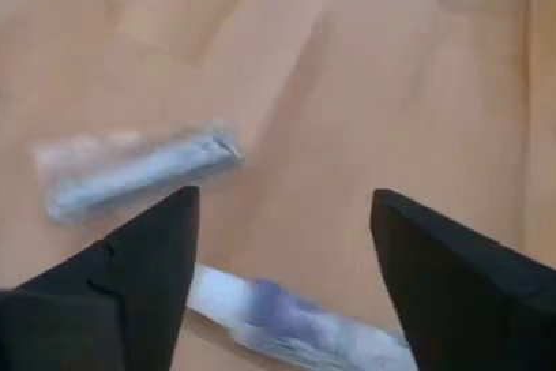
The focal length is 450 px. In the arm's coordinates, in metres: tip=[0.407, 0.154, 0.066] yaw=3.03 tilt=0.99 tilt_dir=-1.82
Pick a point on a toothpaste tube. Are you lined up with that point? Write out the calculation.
Toothpaste tube: at (278, 323)
Spot straight below the gripper: (246, 276)
Error right in the image: about 0.011 m
Error up in the image: about -0.016 m
Image right, in the arm's axes = (cos(yaw), sin(yaw)) = (cos(3.03), sin(3.03)) = (-0.994, 0.111)
Image up, in the arm's axes = (-sin(yaw), cos(yaw)) = (-0.111, -0.994)
Move = error right * image right + error up * image up = 0.011 * (-0.994, 0.111) + (-0.016) * (-0.111, -0.994) = (-0.009, 0.017) m
Goal = tip + move = (0.407, 0.154) + (-0.009, 0.017) = (0.398, 0.171) m
Length of the move = sqrt((-0.009)^2 + 0.017^2) = 0.019 m
Lined up (within 0.02 m)? 0.019 < 0.02, so yes
